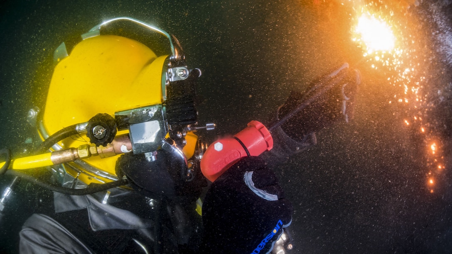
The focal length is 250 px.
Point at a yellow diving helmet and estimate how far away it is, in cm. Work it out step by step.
Location: (117, 102)
Opposite edges: (42, 137), (198, 71)
Apparent span = √((198 - 42)² + (137 - 71)²) = 169 px
True span ≈ 29.9 cm
Depth = focal length × true span / apparent span = 250 × 29.9 / 169 = 44.2 cm
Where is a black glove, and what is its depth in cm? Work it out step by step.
Location: (322, 103)
Opposite edges: (283, 130), (359, 76)
Apparent span = √((359 - 283)² + (130 - 76)²) = 93 px
True span ≈ 22.7 cm
Depth = focal length × true span / apparent span = 250 × 22.7 / 93 = 61.0 cm
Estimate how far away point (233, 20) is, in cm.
81.6
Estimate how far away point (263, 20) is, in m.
0.835
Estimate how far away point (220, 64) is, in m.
0.806
